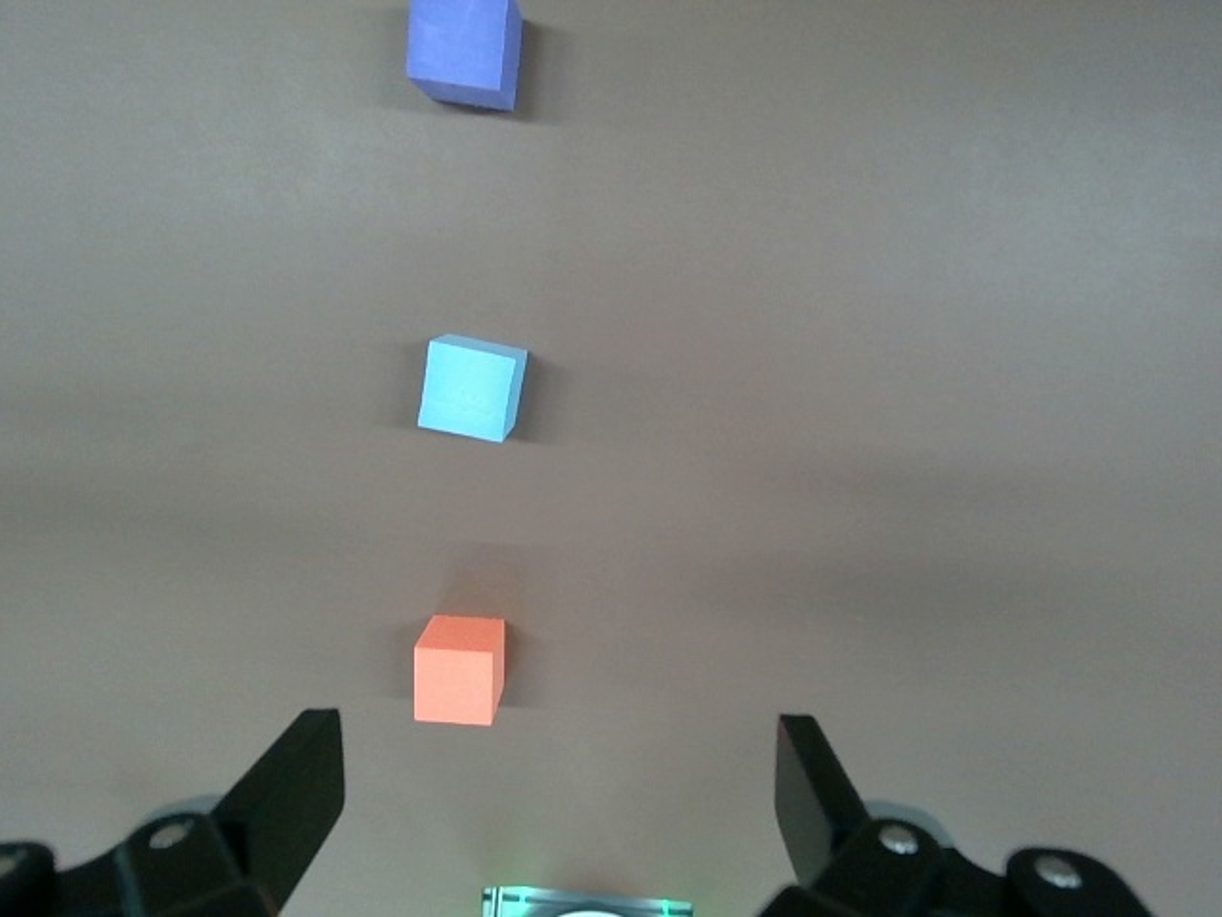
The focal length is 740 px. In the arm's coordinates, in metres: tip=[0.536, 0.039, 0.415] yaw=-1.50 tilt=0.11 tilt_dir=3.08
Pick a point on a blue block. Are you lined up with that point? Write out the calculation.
Blue block: pixel (472, 377)
Going straight down, the gripper lands at: (604, 418)
Offset right in the picture ≈ -0.088 m
Offset up in the picture ≈ 0.039 m
Picture right, in the arm's axes = (cos(yaw), sin(yaw)) = (cos(-1.50), sin(-1.50)) = (0.071, -0.997)
Picture up, in the arm's axes = (-sin(yaw), cos(yaw)) = (0.997, 0.071)
Move = offset right * picture right + offset up * picture up = -0.088 * (0.071, -0.997) + 0.039 * (0.997, 0.071) = (0.033, 0.091) m
New position = tip + move = (0.536, 0.039) + (0.033, 0.091) = (0.569, 0.130) m
Distance to move = sqrt(0.033^2 + 0.091^2) = 0.097 m
Lined up (within 0.02 m)? 0.097 >= 0.02, so no
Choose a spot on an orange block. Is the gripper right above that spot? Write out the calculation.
Orange block: pixel (461, 650)
Going straight down, the gripper lands at: (604, 418)
Offset right in the picture ≈ -0.109 m
Offset up in the picture ≈ -0.169 m
Picture right, in the arm's axes = (cos(yaw), sin(yaw)) = (cos(-1.50), sin(-1.50)) = (0.071, -0.997)
Picture up, in the arm's axes = (-sin(yaw), cos(yaw)) = (0.997, 0.071)
Move = offset right * picture right + offset up * picture up = -0.109 * (0.071, -0.997) + (-0.169) * (0.997, 0.071) = (-0.176, 0.097) m
New position = tip + move = (0.536, 0.039) + (-0.176, 0.097) = (0.360, 0.136) m
Distance to move = sqrt((-0.176)^2 + 0.097^2) = 0.201 m
Lined up (within 0.02 m)? 0.201 >= 0.02, so no
